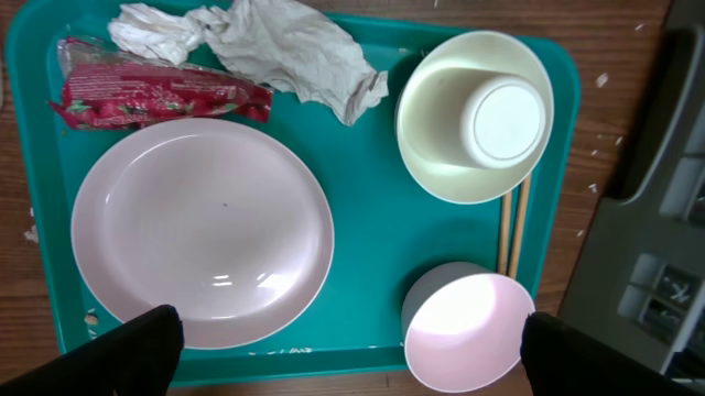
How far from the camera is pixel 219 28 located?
21.6 centimetres

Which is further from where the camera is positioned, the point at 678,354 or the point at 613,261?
the point at 613,261

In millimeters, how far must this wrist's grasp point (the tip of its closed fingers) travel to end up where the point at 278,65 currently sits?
185

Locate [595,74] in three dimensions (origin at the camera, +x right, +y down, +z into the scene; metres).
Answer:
(0.212, -0.109, 0.311)

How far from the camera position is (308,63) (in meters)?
0.226

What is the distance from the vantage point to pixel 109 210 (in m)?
0.259

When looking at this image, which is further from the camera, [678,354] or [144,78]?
[678,354]

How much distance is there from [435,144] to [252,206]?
0.146m

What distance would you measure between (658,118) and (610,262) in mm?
135

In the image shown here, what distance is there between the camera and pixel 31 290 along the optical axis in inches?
10.88

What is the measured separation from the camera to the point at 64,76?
22.7cm

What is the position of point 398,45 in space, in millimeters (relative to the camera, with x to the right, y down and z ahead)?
(34, -116, 270)

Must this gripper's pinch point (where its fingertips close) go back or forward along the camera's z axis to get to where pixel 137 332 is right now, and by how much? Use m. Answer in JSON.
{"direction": "back", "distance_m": 0.019}

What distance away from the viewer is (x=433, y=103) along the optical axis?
0.237m

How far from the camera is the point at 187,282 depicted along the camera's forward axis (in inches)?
11.37

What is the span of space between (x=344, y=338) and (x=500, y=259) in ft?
0.549

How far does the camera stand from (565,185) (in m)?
0.338

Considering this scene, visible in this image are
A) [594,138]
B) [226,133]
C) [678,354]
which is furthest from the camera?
[594,138]

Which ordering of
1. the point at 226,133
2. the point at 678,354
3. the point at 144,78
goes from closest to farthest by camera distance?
the point at 144,78 < the point at 226,133 < the point at 678,354

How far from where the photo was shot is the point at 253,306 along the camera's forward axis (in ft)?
1.003

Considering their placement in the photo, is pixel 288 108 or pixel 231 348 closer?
pixel 288 108

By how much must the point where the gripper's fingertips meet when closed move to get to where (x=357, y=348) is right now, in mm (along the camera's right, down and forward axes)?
(4, 110, 249)

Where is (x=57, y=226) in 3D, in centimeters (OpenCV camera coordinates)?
(-21.4, 2.0, 25.6)

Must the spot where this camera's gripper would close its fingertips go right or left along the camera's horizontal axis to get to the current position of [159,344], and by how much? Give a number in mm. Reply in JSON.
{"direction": "left", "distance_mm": 45}

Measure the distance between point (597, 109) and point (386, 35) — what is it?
20.9 cm

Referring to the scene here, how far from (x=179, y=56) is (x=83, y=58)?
0.194 ft

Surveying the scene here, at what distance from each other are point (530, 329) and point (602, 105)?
31.3cm
